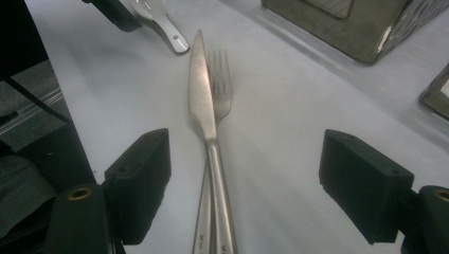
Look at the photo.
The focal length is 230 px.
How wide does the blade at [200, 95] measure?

roughly 0.018 metres

